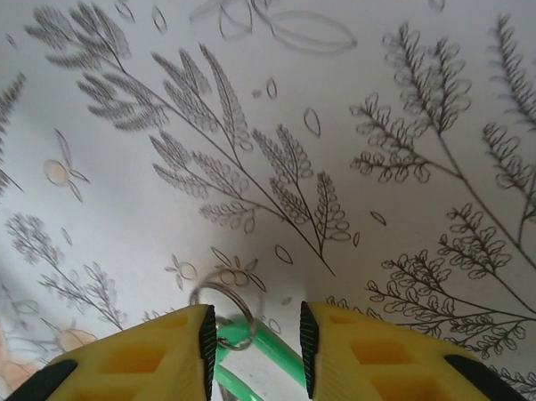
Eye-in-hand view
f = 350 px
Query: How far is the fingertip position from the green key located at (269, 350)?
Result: 0.017 m.
